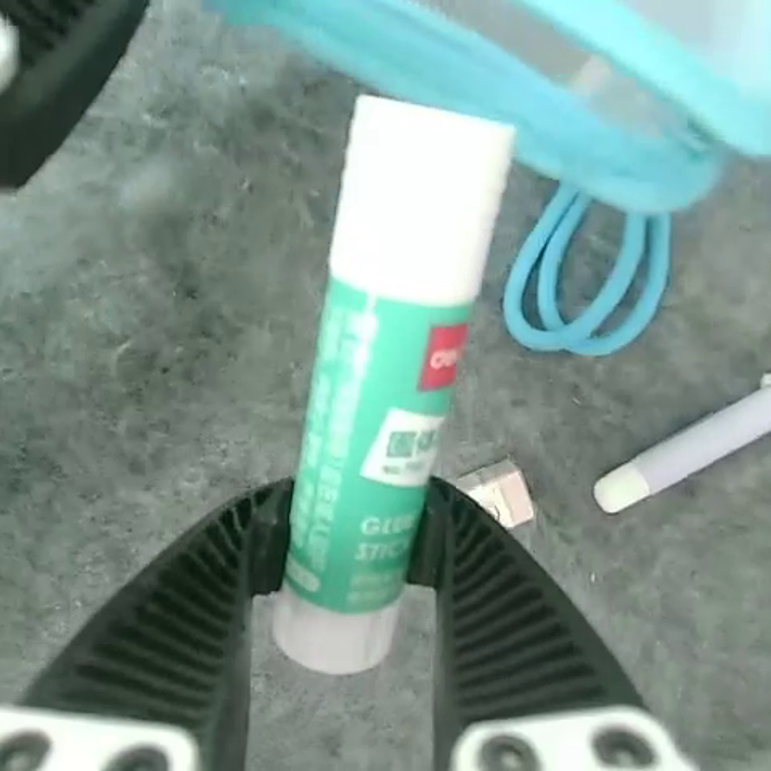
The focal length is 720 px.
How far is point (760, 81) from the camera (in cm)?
15.4
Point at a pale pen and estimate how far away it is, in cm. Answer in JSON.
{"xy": [742, 424], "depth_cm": 22.3}
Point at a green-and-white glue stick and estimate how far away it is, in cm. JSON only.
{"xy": [394, 368], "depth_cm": 10.6}
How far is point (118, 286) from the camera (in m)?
0.22
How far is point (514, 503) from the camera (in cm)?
21.6
